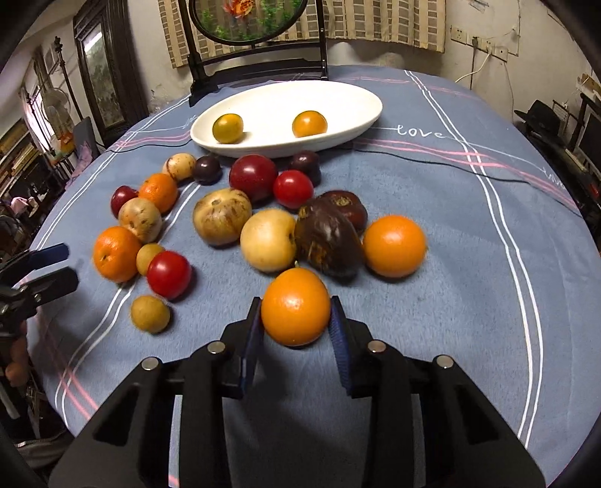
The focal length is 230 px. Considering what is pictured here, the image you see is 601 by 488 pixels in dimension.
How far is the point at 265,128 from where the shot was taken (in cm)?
27.8

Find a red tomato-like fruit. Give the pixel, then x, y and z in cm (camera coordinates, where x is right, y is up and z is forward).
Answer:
[169, 275], at (-8.0, -1.9, 12.9)

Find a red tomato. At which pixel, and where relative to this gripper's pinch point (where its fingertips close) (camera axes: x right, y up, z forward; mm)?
[293, 189], offset (-4, 78, 37)

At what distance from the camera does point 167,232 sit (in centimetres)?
18.5

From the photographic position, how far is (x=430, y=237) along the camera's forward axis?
0.149 meters

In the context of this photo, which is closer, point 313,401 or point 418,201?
point 313,401

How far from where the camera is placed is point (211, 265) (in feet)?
0.514

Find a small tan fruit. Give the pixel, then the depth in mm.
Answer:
(149, 258), 144 mm

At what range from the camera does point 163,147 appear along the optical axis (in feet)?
1.007

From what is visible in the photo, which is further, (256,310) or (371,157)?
(371,157)

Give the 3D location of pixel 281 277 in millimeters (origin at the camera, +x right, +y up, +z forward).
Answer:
(-8, -16, 112)

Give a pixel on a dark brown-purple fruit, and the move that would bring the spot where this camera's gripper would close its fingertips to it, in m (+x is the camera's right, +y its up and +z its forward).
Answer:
(328, 240), offset (0.014, 0.039, -0.018)

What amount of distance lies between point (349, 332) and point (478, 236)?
0.144m

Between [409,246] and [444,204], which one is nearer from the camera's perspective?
[409,246]

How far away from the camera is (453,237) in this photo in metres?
0.145

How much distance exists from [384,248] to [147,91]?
1864mm

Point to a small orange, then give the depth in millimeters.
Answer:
(296,306), 98 millimeters

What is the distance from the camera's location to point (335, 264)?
114 millimetres

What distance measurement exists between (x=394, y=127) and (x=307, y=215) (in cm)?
22.7

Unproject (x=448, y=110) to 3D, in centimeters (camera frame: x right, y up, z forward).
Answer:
(26.1, 23.3, 28.6)

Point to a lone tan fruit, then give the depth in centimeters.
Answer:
[150, 314], 11.5 centimeters

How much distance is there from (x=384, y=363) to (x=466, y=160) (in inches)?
9.82

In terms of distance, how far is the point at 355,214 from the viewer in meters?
0.147
